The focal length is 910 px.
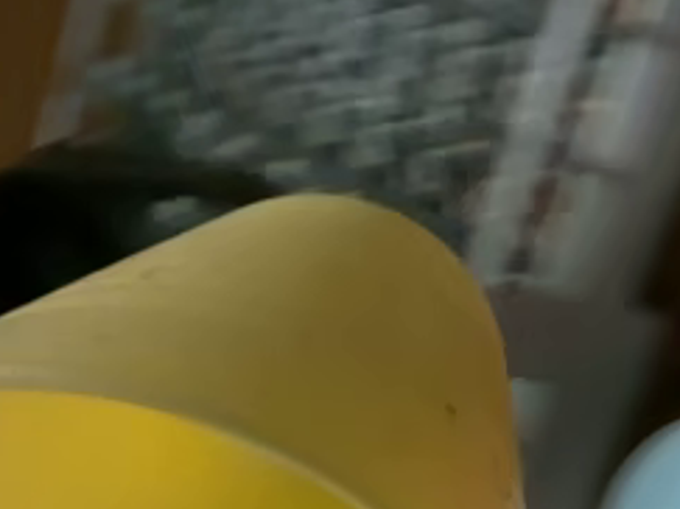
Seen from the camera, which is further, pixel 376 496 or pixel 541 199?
pixel 541 199

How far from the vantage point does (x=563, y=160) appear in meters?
0.316

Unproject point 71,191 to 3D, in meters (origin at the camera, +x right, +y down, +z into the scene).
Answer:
(-0.072, -0.017, 0.270)

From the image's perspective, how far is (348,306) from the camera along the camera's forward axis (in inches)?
4.08

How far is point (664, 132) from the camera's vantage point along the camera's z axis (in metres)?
0.330

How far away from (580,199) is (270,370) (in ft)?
0.869

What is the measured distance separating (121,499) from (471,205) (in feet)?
1.103

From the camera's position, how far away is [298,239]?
0.122 meters

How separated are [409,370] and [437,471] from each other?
16 mm

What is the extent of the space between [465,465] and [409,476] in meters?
0.011

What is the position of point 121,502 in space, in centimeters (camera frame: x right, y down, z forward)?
(-2.9, 3.4, 13.2)

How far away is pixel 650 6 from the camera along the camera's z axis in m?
0.307

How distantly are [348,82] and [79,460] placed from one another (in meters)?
0.441

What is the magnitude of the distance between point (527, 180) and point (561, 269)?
0.143 ft

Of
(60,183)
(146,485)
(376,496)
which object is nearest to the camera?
(376,496)

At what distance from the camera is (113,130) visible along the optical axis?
732mm

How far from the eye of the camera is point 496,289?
0.318 m

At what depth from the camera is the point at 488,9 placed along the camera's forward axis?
45.8 cm

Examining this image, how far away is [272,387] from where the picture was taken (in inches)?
3.13

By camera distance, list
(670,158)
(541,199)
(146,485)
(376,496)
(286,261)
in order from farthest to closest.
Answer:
(670,158) > (541,199) > (146,485) > (286,261) > (376,496)

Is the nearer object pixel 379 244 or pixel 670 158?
pixel 379 244

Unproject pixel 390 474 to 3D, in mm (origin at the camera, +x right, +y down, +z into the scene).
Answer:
(5, 19, 78)
